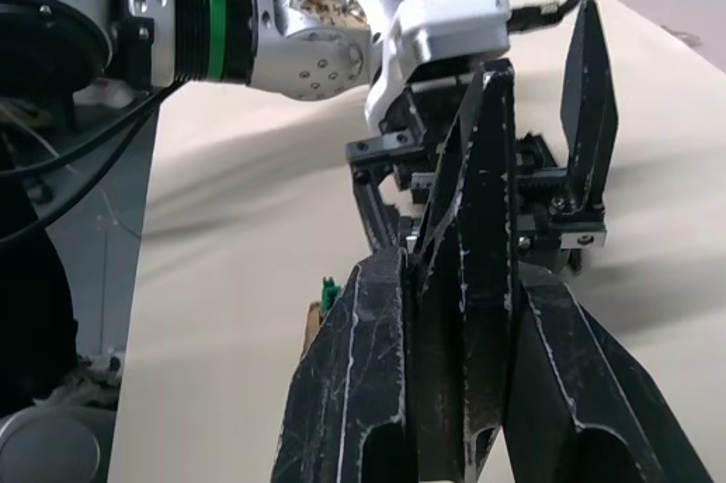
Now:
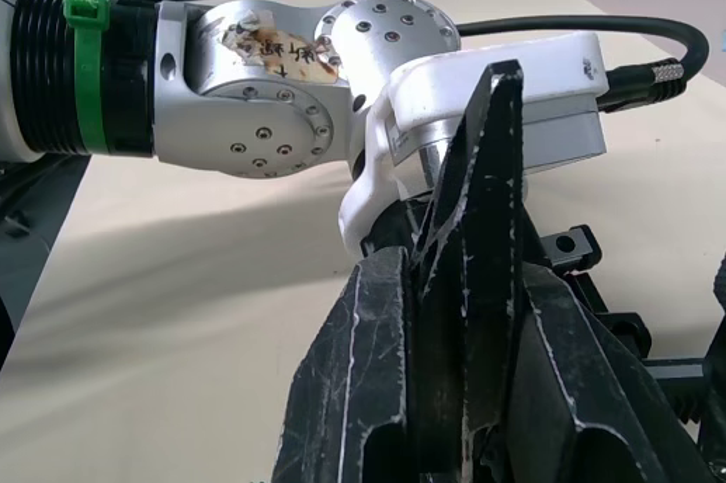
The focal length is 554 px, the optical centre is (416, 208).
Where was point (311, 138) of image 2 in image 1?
[349, 67]
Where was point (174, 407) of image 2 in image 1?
[268, 251]
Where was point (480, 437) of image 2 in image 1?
on the gripper
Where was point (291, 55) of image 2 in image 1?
[335, 12]
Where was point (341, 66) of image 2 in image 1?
[366, 17]
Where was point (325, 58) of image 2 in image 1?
[356, 12]
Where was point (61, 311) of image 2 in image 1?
[174, 203]
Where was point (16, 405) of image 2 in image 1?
[163, 256]
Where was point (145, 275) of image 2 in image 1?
[228, 178]
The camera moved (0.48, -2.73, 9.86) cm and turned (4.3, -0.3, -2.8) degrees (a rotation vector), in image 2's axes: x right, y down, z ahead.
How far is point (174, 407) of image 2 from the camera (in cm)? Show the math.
In image 1: (268, 251)
Lens distortion: small
Without the rotation = (268, 251) rotated by (-4.3, 0.3, 2.8) degrees = (267, 286)
Shift in y = 286 - 407 = -121 px
Pixels from centre = 286 - 208 = 78 px
Depth = (focal length * move down - pixels from centre * move ahead) / shift = (554 * (-2.73) - 78 * 9.86) / (-121) = (-1512.42 - 769.08) / (-121) = -2281.5 / (-121) = 18.9 cm
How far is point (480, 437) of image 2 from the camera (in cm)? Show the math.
In image 1: it moves with the camera, so can't triangulate
Depth: about 8.0 cm
